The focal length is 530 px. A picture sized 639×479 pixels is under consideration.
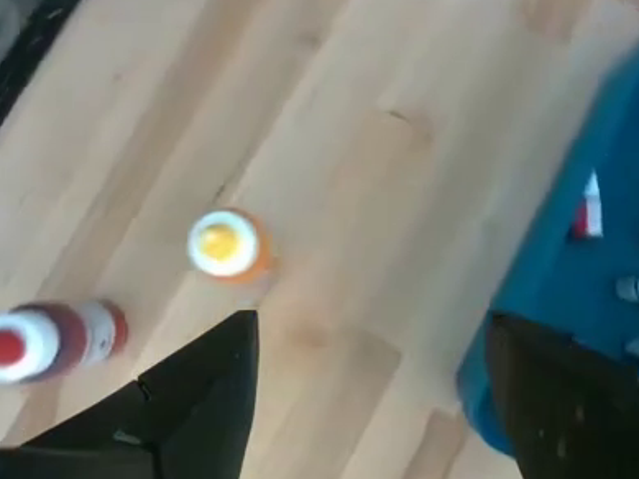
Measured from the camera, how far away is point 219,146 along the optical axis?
32.1cm

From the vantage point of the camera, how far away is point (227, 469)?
0.274 feet

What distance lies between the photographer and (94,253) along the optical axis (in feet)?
1.027

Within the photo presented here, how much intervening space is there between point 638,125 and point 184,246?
285 millimetres

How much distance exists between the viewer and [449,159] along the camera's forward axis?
0.322 metres

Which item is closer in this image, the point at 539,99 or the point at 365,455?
the point at 365,455

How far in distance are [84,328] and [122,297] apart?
0.200 ft

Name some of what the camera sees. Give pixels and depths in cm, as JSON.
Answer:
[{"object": "yellow bottle", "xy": [222, 245], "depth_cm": 21.6}]

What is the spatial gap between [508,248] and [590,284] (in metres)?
0.053

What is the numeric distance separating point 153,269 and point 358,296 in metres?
0.121

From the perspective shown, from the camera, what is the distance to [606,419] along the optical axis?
0.067 m

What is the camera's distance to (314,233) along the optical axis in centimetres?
31.6

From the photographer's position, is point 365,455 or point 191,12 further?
point 191,12

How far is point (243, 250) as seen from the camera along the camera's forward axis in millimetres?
219

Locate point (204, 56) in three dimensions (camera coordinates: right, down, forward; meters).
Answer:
(-0.070, -0.111, 0.326)

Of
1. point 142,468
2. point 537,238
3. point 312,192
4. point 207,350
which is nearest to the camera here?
point 142,468

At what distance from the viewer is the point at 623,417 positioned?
64 millimetres

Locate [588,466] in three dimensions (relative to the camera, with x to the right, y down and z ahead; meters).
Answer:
(0.037, 0.031, 0.071)
